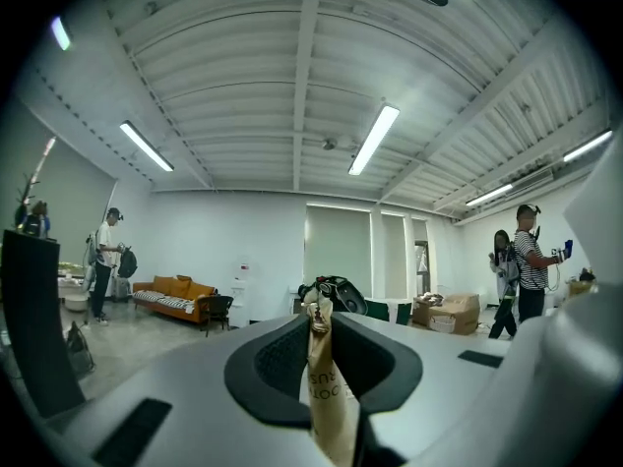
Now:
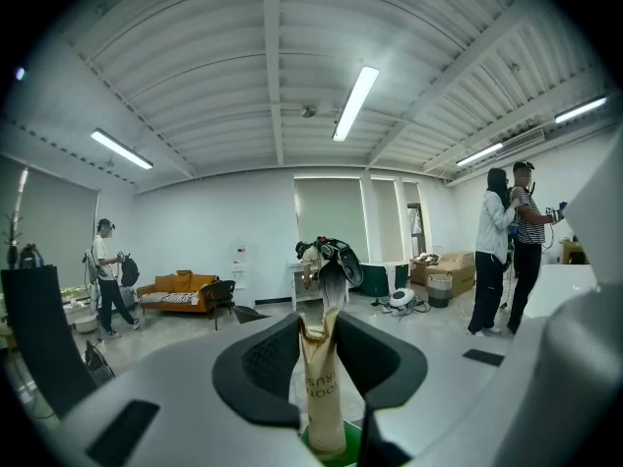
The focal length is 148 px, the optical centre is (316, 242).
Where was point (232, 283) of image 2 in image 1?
[230, 299]
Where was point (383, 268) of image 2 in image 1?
[385, 305]
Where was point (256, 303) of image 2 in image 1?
[250, 322]
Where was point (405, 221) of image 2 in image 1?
[412, 259]
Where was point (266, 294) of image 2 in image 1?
[262, 315]
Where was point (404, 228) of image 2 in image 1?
[409, 266]
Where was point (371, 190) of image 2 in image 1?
[380, 224]
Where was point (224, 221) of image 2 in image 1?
[233, 236]
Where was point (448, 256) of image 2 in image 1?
[452, 297]
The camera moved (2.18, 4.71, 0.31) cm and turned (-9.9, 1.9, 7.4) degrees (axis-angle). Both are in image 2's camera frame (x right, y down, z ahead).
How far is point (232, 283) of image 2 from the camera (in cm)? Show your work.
Same point in image 1: (230, 299)
Lens distortion: too large to triangulate
Depth ≈ 198.0 cm
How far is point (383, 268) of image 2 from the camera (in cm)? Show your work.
Same point in image 1: (385, 305)
Lens distortion: too large to triangulate
Depth ≈ 237.7 cm
